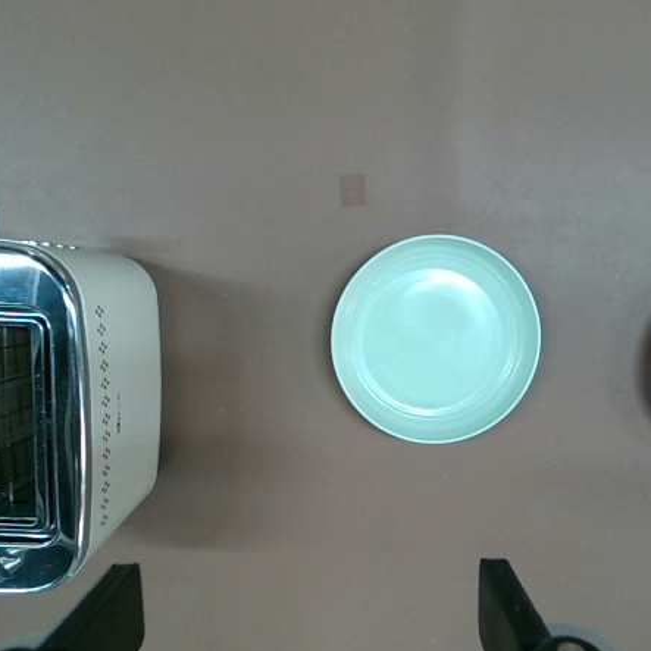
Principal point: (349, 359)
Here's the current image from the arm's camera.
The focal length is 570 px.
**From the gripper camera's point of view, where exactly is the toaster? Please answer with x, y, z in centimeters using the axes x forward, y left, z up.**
(37.5, 19.9, 2.1)

